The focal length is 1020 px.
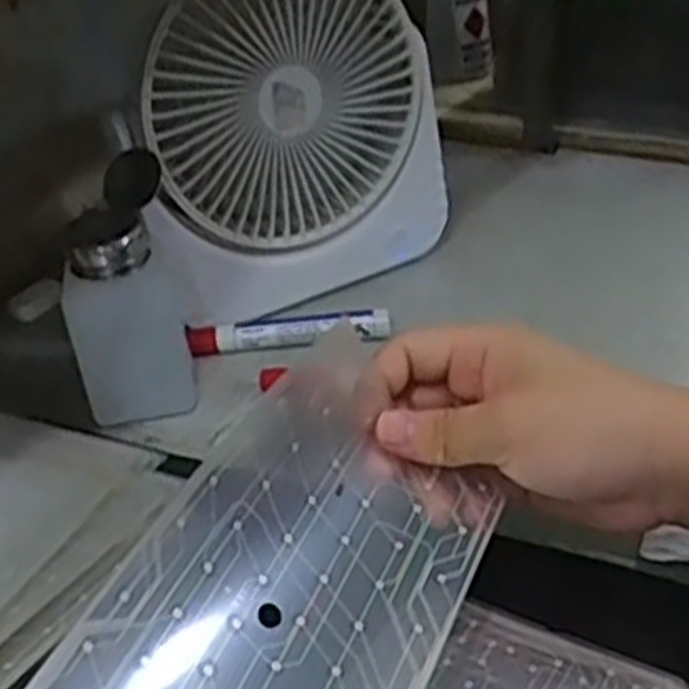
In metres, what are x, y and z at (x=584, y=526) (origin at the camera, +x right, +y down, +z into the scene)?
(0.099, 0.075, 0.412)

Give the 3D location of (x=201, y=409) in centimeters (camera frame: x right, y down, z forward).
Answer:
(-7.6, 3.5, 55.1)

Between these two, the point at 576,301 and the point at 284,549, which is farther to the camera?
the point at 576,301

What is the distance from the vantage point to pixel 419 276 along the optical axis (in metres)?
0.66

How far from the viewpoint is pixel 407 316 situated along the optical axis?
0.65 meters

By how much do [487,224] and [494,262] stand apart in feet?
0.10

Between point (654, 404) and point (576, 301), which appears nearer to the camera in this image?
point (654, 404)

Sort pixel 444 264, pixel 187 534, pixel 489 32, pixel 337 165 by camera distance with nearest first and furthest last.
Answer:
pixel 187 534
pixel 337 165
pixel 444 264
pixel 489 32

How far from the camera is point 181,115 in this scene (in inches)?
22.66

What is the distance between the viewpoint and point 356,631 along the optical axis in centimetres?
35.5

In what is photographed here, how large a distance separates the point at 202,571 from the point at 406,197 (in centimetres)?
34.3

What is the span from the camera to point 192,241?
0.58 meters

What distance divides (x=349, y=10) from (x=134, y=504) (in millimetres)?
294

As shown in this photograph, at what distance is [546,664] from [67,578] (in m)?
0.19

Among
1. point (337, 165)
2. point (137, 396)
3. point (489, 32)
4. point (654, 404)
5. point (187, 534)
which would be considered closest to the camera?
point (187, 534)

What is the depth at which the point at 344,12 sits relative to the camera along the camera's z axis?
1.837ft

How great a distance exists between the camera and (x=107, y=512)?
0.42m

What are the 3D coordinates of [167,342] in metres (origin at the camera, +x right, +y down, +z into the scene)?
(-0.092, -0.001, 0.542)

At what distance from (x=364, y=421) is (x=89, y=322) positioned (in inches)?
7.19

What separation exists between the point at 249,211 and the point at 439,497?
0.27m

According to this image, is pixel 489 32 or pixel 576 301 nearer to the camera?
pixel 576 301

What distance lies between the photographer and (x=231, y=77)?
0.56m

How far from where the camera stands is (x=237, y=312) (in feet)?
1.95
